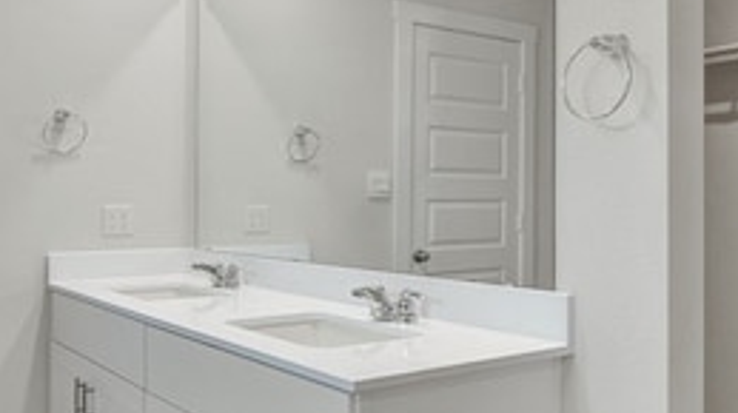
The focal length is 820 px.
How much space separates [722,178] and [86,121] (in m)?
2.71

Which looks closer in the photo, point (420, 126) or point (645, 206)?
point (645, 206)

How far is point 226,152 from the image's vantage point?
2.91 meters

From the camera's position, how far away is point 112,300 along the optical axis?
2285mm

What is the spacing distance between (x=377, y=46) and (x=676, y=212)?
104cm

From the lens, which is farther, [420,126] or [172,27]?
[172,27]

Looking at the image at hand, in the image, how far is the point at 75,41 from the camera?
2.86 m

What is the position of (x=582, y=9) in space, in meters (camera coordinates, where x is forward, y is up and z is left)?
(1.62, 0.37, -0.41)

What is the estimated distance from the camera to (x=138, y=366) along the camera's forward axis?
6.74ft

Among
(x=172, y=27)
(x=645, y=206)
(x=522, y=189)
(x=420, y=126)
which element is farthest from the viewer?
(x=172, y=27)

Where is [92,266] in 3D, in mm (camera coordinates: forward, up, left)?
(2849, -215, 968)

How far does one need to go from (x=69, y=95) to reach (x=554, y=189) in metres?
1.86

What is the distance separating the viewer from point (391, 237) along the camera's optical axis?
6.96ft

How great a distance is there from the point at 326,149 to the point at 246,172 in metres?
0.46

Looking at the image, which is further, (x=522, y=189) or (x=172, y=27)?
(x=172, y=27)

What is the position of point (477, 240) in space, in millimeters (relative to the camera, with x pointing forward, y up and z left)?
(1882, -83, -246)

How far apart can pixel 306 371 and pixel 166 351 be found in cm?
64

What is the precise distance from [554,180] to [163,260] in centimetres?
177

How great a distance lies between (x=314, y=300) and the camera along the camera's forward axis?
237 cm

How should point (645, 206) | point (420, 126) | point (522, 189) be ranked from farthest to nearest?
point (420, 126)
point (522, 189)
point (645, 206)

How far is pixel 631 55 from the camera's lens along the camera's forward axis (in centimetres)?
152

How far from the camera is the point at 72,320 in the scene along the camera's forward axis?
2548mm

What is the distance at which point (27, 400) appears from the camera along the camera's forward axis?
2723 millimetres
